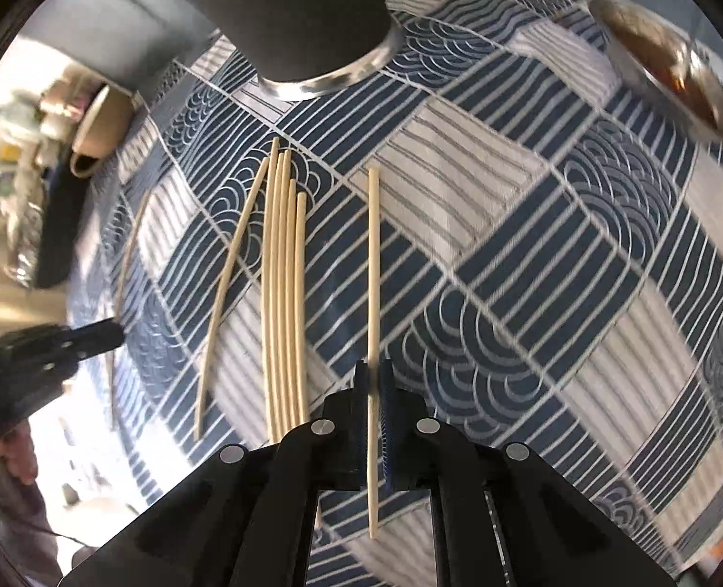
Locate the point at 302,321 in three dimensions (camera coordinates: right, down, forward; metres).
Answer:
(-0.029, 0.014, 0.144)

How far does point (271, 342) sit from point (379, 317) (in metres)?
0.058

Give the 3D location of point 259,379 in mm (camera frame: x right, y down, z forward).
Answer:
(-57, 48, 151)

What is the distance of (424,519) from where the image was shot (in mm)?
117

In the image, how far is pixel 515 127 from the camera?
0.121 m

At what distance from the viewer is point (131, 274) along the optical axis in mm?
203

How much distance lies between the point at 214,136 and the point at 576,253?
0.251 metres

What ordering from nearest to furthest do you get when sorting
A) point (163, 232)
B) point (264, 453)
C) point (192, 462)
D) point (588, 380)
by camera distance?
1. point (264, 453)
2. point (588, 380)
3. point (192, 462)
4. point (163, 232)

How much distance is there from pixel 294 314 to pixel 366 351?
0.133 feet

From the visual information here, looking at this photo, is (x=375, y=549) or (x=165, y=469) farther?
(x=165, y=469)

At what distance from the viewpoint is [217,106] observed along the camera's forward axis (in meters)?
0.191

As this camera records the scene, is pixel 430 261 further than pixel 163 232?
No

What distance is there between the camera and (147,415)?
7.25 inches

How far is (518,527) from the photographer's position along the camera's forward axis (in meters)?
0.043

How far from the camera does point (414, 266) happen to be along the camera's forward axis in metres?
0.131

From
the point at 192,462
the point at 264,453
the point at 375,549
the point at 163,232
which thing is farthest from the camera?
the point at 163,232

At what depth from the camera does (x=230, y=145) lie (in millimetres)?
178

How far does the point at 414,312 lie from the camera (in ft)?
0.425

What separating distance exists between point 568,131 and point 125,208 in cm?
37.3

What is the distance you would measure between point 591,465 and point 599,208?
5.12 inches

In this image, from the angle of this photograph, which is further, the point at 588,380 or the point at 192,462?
the point at 192,462

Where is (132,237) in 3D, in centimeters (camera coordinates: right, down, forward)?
(-20.9, -5.2, 20.4)

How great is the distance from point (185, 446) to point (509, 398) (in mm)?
216
